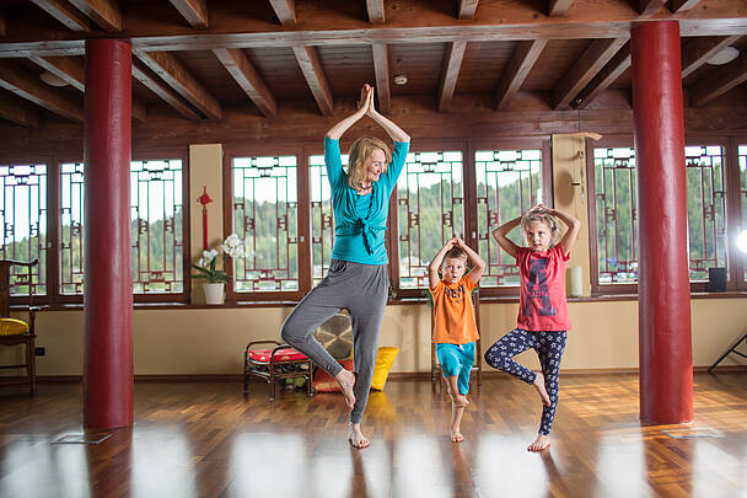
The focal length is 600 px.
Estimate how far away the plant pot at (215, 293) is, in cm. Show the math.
Endpoints: (214, 282), (214, 305)
Physical size ~ 22.6 cm
Apparent size = 305 - 282 = 23 px
Distance = focal length * physical size / apparent size = 600 * 22.6 / 23 = 589.6 cm
